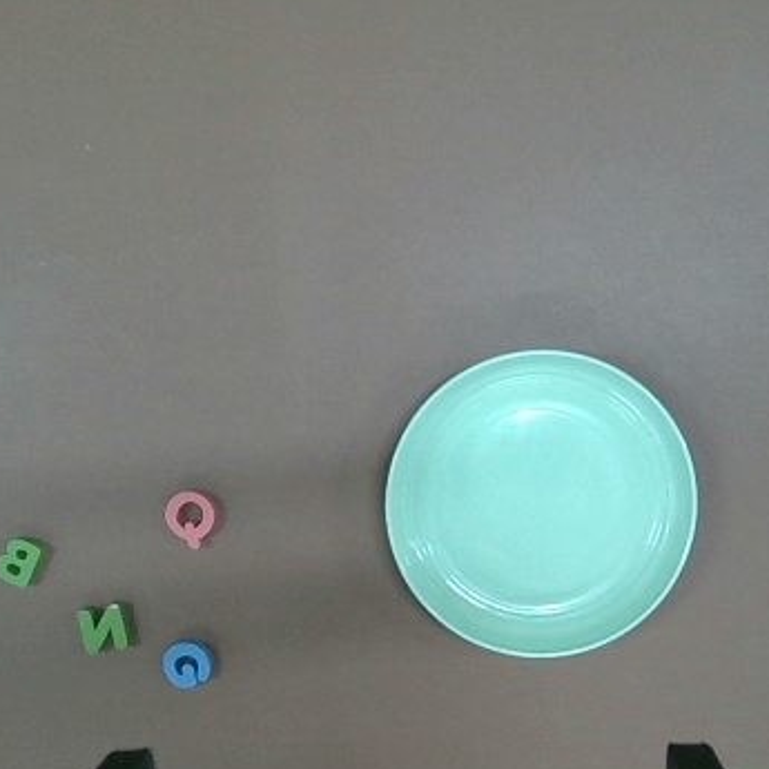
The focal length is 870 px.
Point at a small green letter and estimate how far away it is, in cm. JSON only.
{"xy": [21, 565], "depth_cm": 57.3}
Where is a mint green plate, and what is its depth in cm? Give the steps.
Pixel: (540, 493)
Endpoints: (432, 612), (649, 395)
Apparent size = √((649 − 432)² + (612 − 395)²) = 307 px
Physical size ≈ 19.8 cm
Distance from the camera = focal length × physical size ÷ apparent size = 870 × 19.8 ÷ 307 = 56.1 cm
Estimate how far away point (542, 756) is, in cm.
59.1
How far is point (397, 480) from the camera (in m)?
0.551
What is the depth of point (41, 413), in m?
0.570
